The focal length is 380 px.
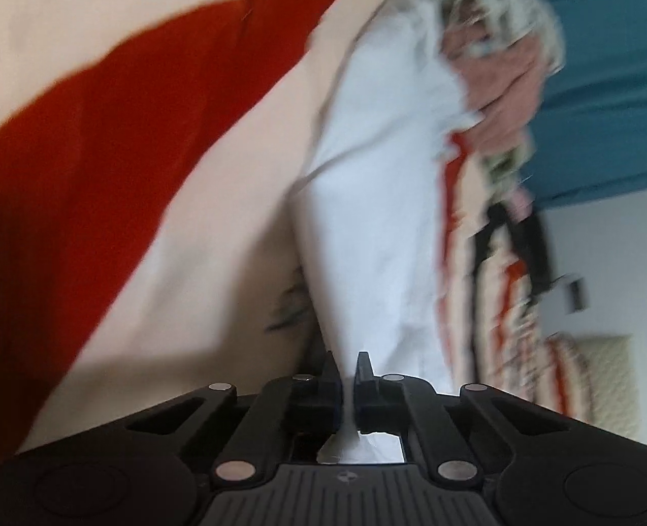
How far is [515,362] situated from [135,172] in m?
0.995

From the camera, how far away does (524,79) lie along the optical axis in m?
1.109

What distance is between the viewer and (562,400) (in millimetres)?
1128

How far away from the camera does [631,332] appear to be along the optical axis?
1.316m

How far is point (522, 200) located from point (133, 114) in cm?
197.6

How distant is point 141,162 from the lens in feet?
0.563

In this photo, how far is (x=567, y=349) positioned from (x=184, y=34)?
5.251 ft

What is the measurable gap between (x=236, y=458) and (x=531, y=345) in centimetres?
135.8

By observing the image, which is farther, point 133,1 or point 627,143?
point 627,143

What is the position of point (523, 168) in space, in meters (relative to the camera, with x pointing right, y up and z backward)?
(1.170, 0.565, -1.954)

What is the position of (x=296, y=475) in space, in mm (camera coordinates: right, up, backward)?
(-5, -39, -62)

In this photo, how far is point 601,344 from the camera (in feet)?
4.298

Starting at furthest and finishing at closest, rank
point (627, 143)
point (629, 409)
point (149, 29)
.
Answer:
point (627, 143) > point (629, 409) > point (149, 29)

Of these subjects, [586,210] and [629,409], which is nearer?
[629,409]

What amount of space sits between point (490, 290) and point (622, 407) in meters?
1.093

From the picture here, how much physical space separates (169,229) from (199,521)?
160mm

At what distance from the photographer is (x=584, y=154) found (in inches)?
68.64

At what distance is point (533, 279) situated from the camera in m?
1.659

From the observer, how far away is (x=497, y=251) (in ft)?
2.733

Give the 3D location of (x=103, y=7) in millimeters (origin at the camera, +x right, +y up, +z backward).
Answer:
(-130, 147, -153)

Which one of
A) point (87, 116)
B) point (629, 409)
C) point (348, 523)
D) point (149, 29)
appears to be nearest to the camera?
point (348, 523)

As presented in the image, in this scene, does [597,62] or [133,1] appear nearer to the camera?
[133,1]

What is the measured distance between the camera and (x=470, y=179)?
739 mm
